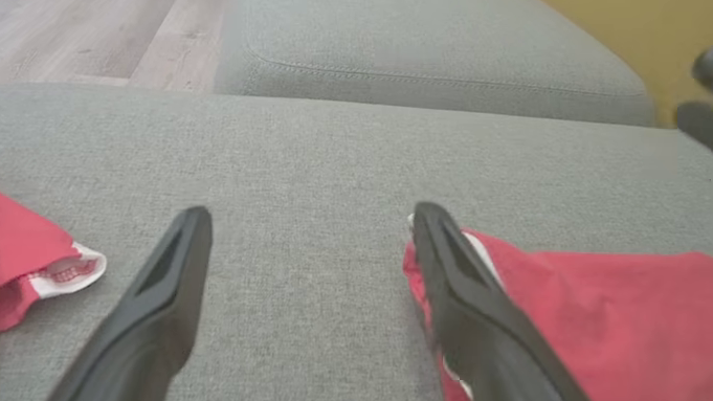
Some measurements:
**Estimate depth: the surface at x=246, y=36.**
24.5 inches.

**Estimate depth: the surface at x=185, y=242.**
3.6 inches.

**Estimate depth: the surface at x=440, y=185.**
12.8 inches.

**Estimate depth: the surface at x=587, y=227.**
12.3 inches.

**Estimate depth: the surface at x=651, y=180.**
14.9 inches.

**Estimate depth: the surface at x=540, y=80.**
25.1 inches.

